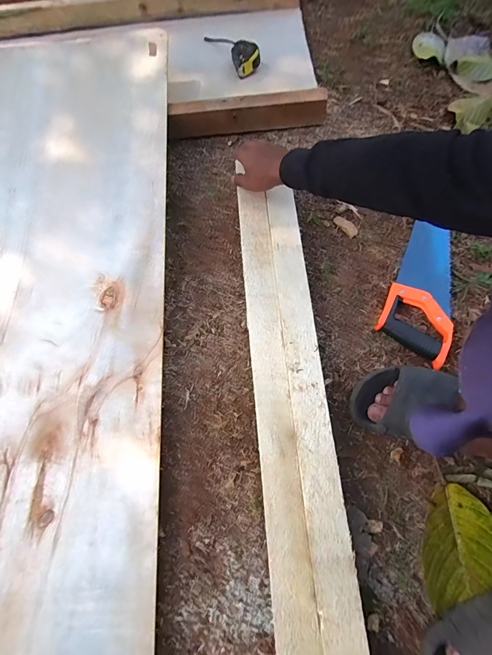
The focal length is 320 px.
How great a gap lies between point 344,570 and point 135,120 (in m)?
0.873

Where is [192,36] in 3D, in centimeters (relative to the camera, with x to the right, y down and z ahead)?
(-14.1, -77.6, 85.0)

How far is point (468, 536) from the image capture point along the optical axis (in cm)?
45.5

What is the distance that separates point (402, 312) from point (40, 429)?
25.44 inches

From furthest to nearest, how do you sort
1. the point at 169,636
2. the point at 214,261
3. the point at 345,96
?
1. the point at 345,96
2. the point at 214,261
3. the point at 169,636

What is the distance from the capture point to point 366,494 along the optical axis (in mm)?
488

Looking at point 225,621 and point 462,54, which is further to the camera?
point 462,54

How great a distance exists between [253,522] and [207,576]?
0.095m

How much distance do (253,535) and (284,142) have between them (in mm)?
786

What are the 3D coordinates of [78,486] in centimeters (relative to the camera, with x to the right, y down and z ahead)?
(-25.2, 24.0, 48.1)

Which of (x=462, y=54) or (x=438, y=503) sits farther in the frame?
(x=462, y=54)

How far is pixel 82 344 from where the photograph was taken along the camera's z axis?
0.544m

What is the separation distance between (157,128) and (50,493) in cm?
70.1

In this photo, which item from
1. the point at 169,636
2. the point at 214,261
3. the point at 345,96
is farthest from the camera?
the point at 345,96

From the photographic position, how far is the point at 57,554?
17.77 inches

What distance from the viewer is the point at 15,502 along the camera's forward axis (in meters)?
0.476

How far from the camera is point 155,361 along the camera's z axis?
533 mm

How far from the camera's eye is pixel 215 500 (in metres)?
0.491

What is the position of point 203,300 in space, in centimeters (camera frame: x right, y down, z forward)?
(-8.0, -5.1, 60.1)

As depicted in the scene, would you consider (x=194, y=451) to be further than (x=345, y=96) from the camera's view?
No

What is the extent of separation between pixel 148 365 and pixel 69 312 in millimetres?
176

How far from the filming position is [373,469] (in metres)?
0.500

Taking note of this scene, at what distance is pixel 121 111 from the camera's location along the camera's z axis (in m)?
0.679
